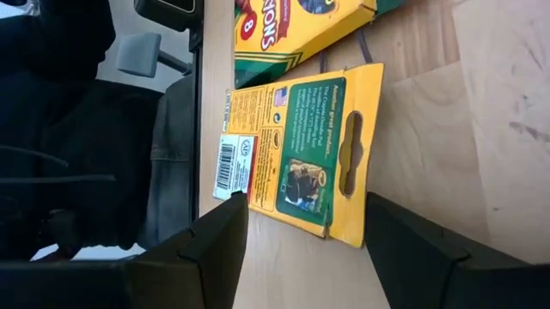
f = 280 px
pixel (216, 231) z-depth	2.8 inches.
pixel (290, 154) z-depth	5.2 inches.
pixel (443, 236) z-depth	2.7 inches.
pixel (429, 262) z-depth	2.5 inches.
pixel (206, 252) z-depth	2.5 inches.
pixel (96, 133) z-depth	17.9 inches.
